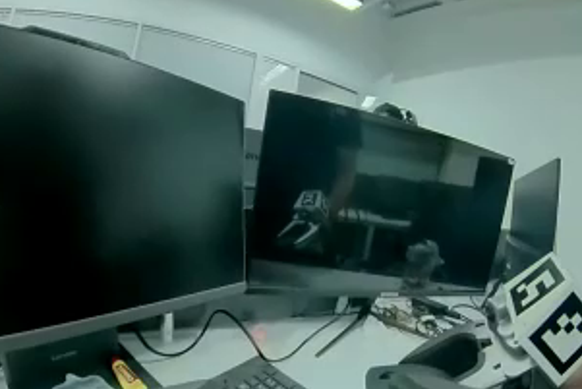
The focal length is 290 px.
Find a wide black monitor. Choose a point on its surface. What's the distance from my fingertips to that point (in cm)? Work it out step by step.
Where the fingertips would meet: at (333, 370), depth ≈ 11.0 cm
Wide black monitor: at (366, 206), depth ≈ 55.6 cm
Ahead = object depth − fingertip depth = 55.6 − 11.0 = 44.6 cm
Right of the fingertips ≈ 9.5 cm
Down from the fingertips ≈ -11.2 cm
Straight-line distance = √(ahead² + right² + down²) = √(44.6² + 9.5² + (-11.2)²) = 47.0 cm
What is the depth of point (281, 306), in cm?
64.6
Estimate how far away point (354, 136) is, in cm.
51.7
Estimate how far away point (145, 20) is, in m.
2.119
